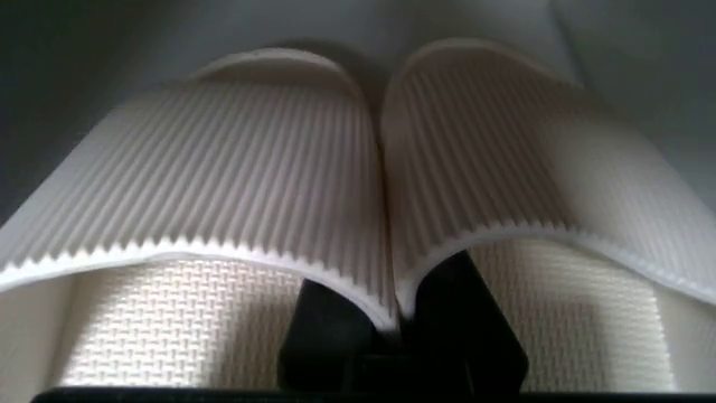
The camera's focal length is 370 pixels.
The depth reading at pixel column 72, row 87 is 0.21 meters.
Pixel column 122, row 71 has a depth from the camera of 0.23 meters.
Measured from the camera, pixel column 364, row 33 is 0.26 meters away.
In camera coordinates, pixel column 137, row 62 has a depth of 0.23 meters.
